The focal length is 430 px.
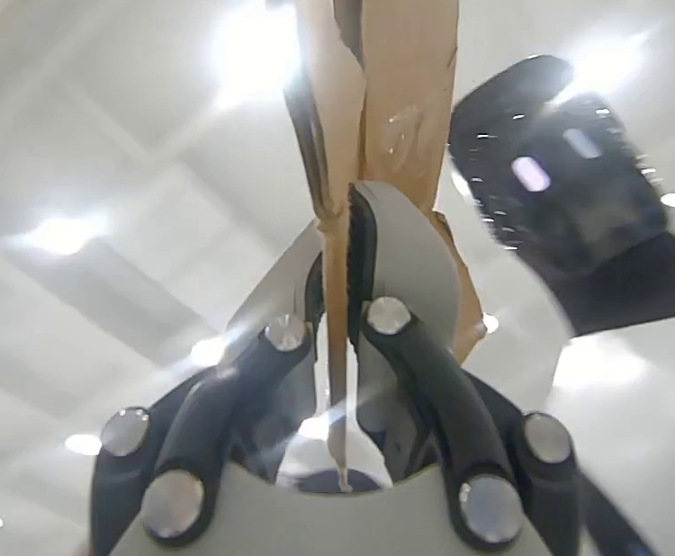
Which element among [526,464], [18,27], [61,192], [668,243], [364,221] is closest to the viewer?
[526,464]

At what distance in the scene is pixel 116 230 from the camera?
13.413 ft

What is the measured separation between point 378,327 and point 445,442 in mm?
25

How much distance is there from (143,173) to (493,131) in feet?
13.11

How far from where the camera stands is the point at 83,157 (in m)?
3.69

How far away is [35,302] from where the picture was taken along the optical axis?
13.540ft

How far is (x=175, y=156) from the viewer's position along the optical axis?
3.75 meters

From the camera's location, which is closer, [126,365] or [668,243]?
[668,243]

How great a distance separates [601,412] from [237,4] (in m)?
3.75

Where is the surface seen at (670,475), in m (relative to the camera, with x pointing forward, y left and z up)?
(0.248, -0.181, -0.107)

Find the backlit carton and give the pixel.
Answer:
[405,57]

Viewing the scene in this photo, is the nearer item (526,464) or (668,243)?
(526,464)

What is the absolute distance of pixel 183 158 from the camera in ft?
12.39

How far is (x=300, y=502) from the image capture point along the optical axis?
66 mm

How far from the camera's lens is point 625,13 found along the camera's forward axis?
136.92 inches

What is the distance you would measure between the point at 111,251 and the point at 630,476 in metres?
4.51

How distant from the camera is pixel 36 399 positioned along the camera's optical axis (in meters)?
4.53

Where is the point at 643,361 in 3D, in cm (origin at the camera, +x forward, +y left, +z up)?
(30.7, -21.0, -5.6)
